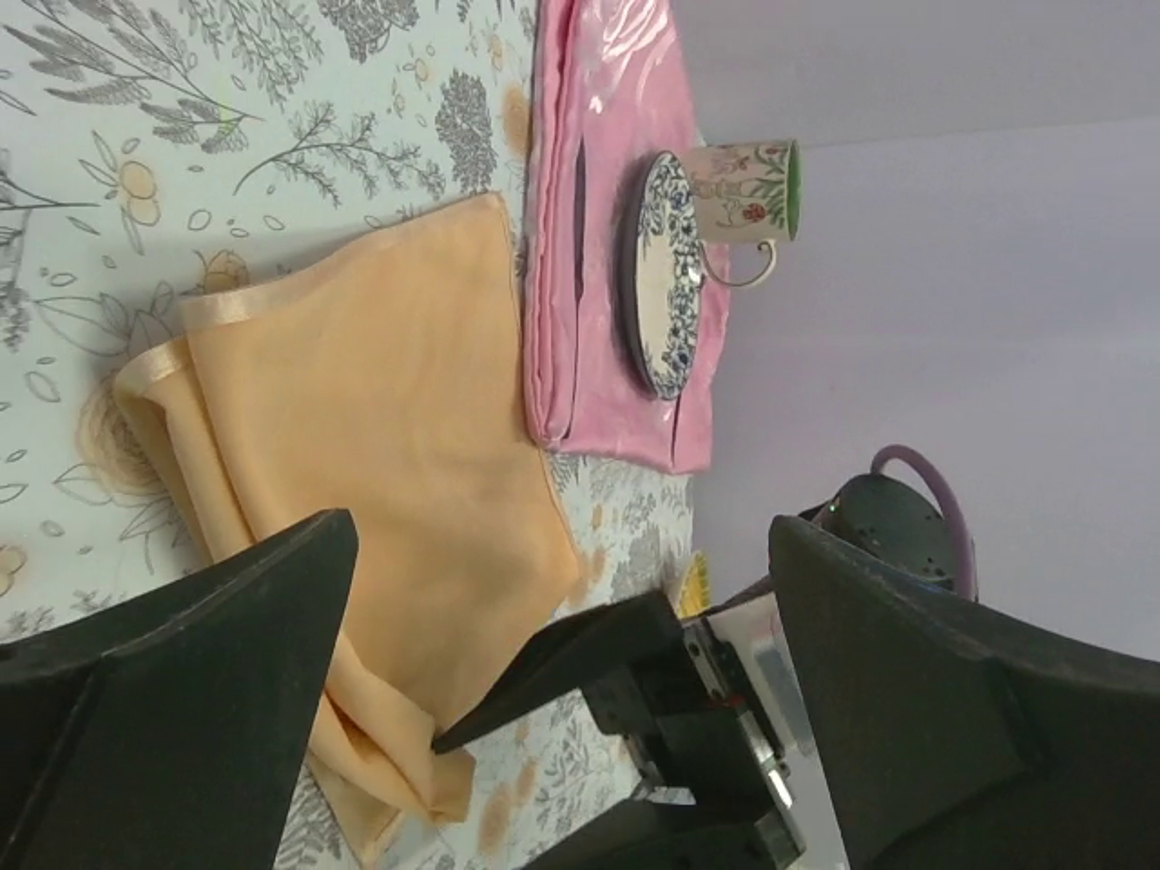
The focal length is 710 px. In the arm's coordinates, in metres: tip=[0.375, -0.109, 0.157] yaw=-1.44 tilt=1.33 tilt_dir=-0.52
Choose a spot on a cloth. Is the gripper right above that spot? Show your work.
Cloth: at (339, 385)
Going straight down, the gripper lands at: (120, 504)
Gap right in the image ≈ 0.089 m
Gap up in the image ≈ 0.041 m
Image right, in the arm's axes = (cos(yaw), sin(yaw)) = (cos(-1.44), sin(-1.44)) = (0.130, -0.991)
Image up, in the arm's axes = (-sin(yaw), cos(yaw)) = (0.991, 0.130)
Move = gap right × image right + gap up × image up = 0.089 × (0.130, -0.991) + 0.041 × (0.991, 0.130) = (0.052, -0.083) m
Goal = tip + move = (0.375, -0.109) + (0.052, -0.083) = (0.427, -0.192) m
Distance to move = √(0.052² + (-0.083)²) = 0.098 m
Lined up (within 0.02 m)? 0.098 ≥ 0.02, so no
